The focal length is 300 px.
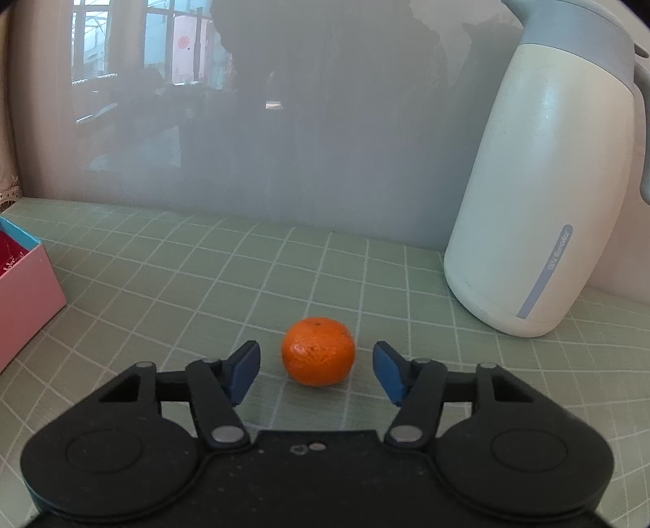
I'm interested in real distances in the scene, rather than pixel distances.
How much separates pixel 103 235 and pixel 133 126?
6.07 inches

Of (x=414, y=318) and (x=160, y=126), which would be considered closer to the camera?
(x=414, y=318)

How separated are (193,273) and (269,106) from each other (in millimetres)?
183

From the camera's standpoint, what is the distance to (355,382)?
17.3 cm

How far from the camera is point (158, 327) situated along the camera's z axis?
0.188 metres

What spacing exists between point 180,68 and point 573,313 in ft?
1.652

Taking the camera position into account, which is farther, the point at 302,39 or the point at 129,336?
the point at 302,39

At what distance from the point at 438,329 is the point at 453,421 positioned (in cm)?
7.7

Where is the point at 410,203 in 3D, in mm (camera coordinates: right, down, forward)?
(97, -76, 303)

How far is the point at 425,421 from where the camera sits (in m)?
0.060

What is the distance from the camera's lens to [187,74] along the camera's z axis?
0.851 ft

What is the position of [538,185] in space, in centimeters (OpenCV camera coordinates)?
(14.1, -5.8, 15.0)

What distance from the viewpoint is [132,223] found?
0.289 metres

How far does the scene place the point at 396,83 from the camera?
236mm

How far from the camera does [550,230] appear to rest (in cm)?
15.4

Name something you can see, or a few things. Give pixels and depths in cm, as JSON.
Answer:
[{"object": "white jug", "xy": [544, 195], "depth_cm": 15.0}, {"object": "tangerine", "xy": [317, 351], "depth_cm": 15.0}]

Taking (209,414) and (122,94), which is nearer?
(209,414)

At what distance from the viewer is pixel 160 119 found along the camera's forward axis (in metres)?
0.295
